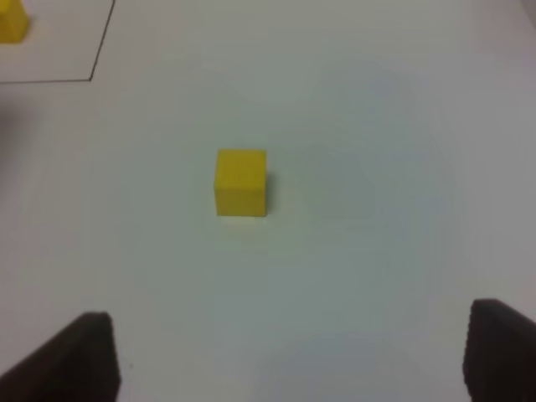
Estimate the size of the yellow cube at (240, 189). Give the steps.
Actual span: about 5.3 cm
Edge pixels: (240, 149), (240, 215)
Apparent span = 215 - 149 = 66 px
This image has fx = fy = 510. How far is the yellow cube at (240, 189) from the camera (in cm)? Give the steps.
Distance = focal length * actual span / apparent span = 510 * 5.3 / 66 = 41.0 cm
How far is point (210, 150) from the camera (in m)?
0.459
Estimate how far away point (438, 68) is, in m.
0.534
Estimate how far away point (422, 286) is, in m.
0.378
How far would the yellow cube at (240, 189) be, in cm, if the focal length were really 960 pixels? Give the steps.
Distance = focal length * actual span / apparent span = 960 * 5.3 / 66 = 77.1 cm
